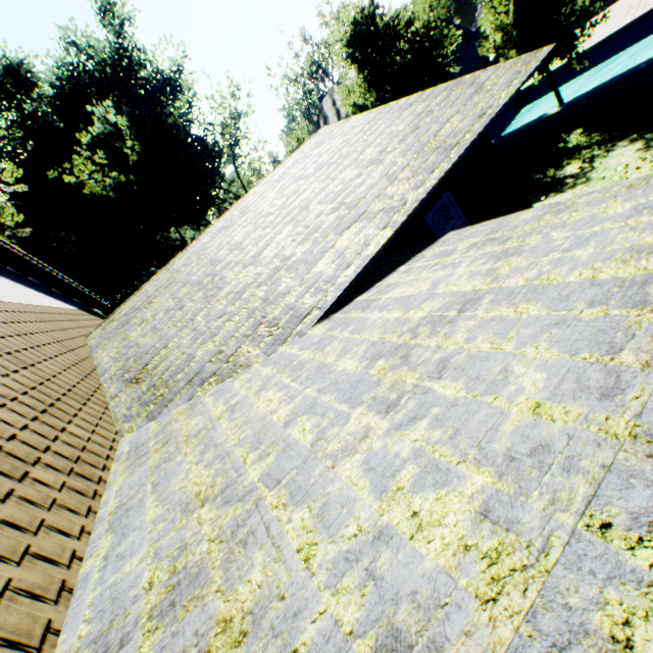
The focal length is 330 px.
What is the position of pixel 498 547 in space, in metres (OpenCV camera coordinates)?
(0.55, 0.71, 1.05)

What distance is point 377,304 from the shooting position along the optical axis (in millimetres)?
3760

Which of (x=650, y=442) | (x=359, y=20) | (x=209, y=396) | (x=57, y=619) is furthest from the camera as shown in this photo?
(x=359, y=20)

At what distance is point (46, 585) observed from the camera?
6.57ft

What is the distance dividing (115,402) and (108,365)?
1679mm

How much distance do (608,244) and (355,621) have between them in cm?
266

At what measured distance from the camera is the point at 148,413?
4.82m

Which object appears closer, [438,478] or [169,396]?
[438,478]

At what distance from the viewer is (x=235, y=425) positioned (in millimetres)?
2971

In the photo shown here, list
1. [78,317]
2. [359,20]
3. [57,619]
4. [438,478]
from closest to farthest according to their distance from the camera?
[438,478]
[57,619]
[78,317]
[359,20]

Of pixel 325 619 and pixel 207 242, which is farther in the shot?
pixel 207 242

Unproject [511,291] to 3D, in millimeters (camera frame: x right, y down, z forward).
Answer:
(1356, -258, 2391)

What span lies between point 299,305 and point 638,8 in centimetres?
2522

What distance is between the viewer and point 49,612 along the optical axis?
1873 millimetres

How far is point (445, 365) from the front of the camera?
2.04 meters

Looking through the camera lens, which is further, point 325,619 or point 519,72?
point 519,72

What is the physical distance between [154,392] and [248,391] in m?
2.46

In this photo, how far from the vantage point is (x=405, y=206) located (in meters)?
5.18

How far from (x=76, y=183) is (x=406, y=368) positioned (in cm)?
4557

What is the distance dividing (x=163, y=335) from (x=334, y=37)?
607 inches

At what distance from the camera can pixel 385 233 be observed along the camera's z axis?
16.2 feet

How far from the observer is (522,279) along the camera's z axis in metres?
2.46

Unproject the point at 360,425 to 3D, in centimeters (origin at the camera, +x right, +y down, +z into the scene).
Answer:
(21, 60, 198)
